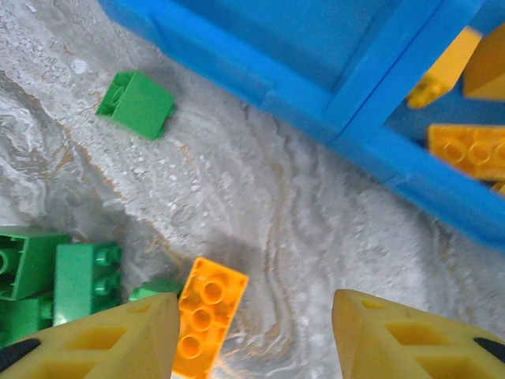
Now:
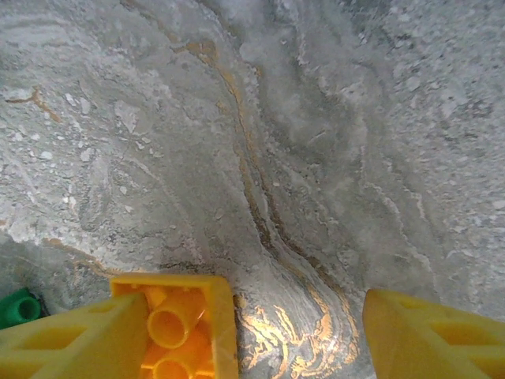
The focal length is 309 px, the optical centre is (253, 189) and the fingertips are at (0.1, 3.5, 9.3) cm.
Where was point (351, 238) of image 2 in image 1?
[306, 287]
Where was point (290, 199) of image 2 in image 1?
[286, 255]
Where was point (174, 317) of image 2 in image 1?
[217, 288]
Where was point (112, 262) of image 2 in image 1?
[177, 248]
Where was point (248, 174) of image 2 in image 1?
[272, 235]
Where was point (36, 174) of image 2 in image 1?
[161, 184]
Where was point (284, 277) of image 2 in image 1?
[266, 294]
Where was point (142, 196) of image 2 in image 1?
[213, 221]
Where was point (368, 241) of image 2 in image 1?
[313, 291]
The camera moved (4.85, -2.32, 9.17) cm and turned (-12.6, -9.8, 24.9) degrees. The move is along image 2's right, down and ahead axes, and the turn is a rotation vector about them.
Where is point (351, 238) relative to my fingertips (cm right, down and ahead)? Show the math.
Match in image 1: (306, 287)
Lens distortion: small
Corrected for the turn = (306, 287) rotated by (12.6, 9.8, -24.9) degrees = (381, 178)
Shift in y = 178 - 238 = -60 px
Pixels from centre = 178 - 189 = -11 px
Depth = (focal length * move down - pixels from centre * move ahead) / shift = (309 * (-2.32) - (-11) * 9.17) / (-60) = (-716.88 - (-100.87)) / (-60) = -616.01 / (-60) = 10.3 cm
Right of the camera = (x - centre x) * depth / focal length = (351 - 253) * 10.3 / 309 = 3.3 cm
Down from the camera = (y - centre y) * depth / focal length = (238 - 189) * 10.3 / 309 = 1.6 cm
From the fingertips = (right, down, depth) - fingertips = (3.3, 1.6, 10.3) - (0.1, 3.5, 9.3) = (3.2, -1.9, 1.0) cm
If I closed now, would that point be between the fingertips? no
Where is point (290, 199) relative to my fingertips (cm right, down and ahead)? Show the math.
Match in image 1: (286, 255)
Lens distortion: small
Corrected for the turn = (286, 255) rotated by (12.6, 9.8, -24.9) degrees = (349, 157)
Shift in x = 349 - 290 = 59 px
Pixels from centre = 349 - 253 = 96 px
Depth = (focal length * move right - pixels from centre * move ahead) / shift = (309 * 4.85 - 96 * 9.17) / 59 = (1498.65 - 880.32) / 59 = 618.33 / 59 = 10.5 cm
Right of the camera = (x - centre x) * depth / focal length = (290 - 253) * 10.5 / 309 = 1.3 cm
Down from the camera = (y - centre y) * depth / focal length = (199 - 189) * 10.5 / 309 = 0.3 cm
From the fingertips = (right, down, depth) - fingertips = (1.3, 0.3, 10.5) - (0.1, 3.5, 9.3) = (1.2, -3.2, 1.2) cm
If I closed now, would that point be between the fingertips? no
